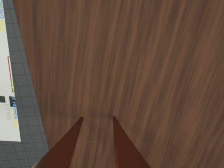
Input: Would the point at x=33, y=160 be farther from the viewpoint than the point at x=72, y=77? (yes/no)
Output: yes
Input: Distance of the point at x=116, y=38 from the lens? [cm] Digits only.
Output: 11.0
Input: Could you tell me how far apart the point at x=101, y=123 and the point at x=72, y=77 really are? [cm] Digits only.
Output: 4.9
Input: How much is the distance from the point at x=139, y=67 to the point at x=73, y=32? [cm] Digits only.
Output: 5.7
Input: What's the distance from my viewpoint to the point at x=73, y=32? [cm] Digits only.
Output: 10.7
